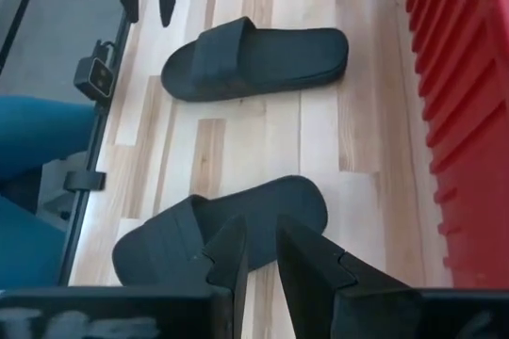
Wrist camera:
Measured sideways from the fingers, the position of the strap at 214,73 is 3.4 cm to the left.
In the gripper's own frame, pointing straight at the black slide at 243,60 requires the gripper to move up.
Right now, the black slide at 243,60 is 31.6 cm from the gripper tips.
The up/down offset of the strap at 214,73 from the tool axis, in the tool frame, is 3.6 cm up.
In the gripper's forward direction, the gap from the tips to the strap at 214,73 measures 29.1 cm.
